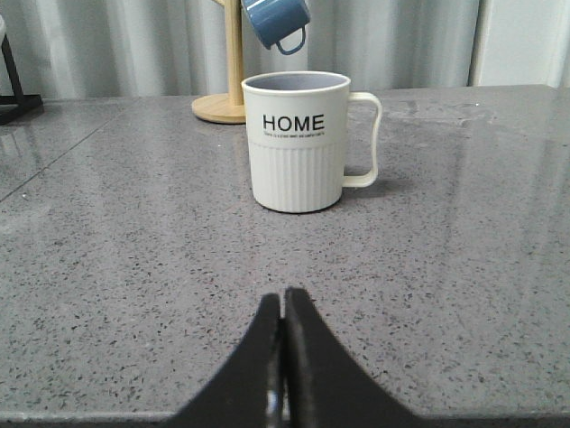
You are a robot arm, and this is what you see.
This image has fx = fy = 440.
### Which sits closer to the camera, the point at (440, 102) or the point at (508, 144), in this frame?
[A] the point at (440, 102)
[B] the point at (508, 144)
B

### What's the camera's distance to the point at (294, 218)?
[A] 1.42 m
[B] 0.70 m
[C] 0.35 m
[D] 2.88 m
C

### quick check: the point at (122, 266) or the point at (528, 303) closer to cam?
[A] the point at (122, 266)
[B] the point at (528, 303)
B

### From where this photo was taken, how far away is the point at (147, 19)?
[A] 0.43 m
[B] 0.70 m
B

